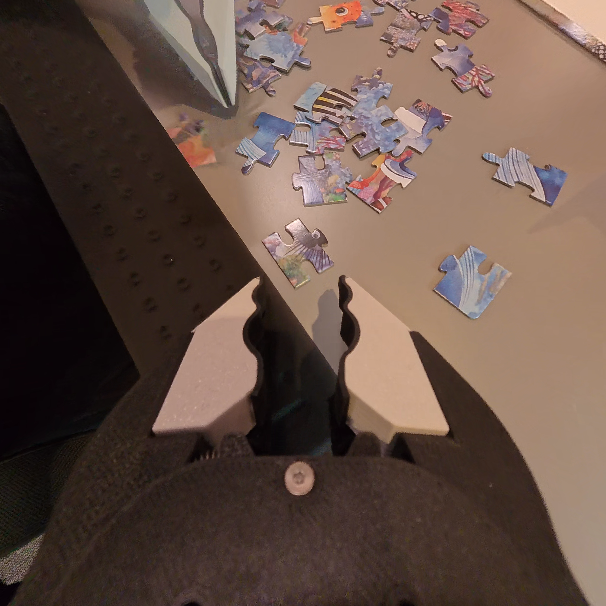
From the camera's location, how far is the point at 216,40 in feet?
0.59

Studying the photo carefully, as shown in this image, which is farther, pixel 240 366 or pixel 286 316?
pixel 286 316

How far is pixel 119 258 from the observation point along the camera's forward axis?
0.563ft

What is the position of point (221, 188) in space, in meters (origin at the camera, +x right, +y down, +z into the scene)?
(-0.066, -0.093, 0.206)

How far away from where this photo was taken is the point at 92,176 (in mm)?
188

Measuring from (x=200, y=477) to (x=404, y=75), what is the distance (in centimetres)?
31.9

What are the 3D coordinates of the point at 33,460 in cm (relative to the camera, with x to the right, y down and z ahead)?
(-29.2, 17.1, 27.6)

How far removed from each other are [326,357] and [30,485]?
0.35 metres

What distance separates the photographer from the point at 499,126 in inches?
8.33

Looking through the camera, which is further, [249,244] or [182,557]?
[249,244]

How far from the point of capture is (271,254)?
0.625ft

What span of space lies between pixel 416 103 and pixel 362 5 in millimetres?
129

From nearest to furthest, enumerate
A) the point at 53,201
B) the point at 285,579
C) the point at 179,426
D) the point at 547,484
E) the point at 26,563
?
1. the point at 285,579
2. the point at 179,426
3. the point at 547,484
4. the point at 53,201
5. the point at 26,563

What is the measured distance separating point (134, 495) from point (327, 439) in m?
0.11

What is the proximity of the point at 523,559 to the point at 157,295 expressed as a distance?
185 millimetres

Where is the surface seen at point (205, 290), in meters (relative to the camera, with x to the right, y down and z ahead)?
(-0.063, -0.008, 0.165)

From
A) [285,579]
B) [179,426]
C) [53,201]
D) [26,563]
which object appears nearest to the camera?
[285,579]

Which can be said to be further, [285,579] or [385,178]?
[385,178]

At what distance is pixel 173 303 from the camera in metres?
0.16

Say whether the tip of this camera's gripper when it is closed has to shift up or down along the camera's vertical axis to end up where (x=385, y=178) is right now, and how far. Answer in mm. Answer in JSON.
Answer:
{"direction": "up", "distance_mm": 84}

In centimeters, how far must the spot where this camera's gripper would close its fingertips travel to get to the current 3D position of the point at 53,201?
19.5

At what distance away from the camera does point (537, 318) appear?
17.2 cm

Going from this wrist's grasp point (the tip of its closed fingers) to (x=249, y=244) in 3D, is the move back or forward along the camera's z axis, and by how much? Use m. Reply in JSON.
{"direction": "forward", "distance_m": 0.041}

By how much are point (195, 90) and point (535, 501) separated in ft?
1.08

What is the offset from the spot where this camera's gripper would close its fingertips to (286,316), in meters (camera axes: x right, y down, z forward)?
(-0.011, 0.024, 0.014)

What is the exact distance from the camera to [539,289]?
0.579 ft

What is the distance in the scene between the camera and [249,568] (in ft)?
0.13
